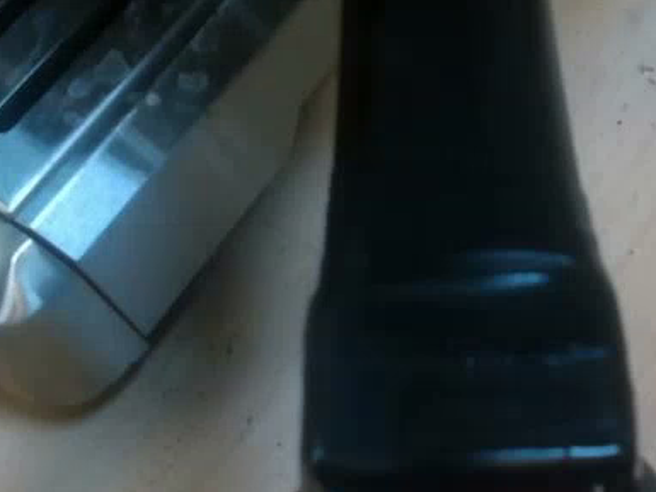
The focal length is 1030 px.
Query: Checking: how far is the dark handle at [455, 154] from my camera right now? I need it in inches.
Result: Around 3.8 in
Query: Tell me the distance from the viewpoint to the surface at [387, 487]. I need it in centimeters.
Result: Around 8.4 cm
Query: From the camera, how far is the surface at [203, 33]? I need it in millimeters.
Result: Around 222 mm
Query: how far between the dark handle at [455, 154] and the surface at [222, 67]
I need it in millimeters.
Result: Around 133 mm
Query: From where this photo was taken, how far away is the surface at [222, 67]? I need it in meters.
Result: Around 0.222 m
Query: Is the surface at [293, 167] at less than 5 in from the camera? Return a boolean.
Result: False
